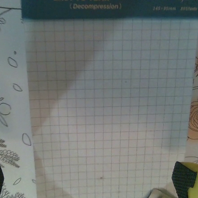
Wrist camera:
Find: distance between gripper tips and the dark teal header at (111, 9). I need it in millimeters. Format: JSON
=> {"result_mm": 90}
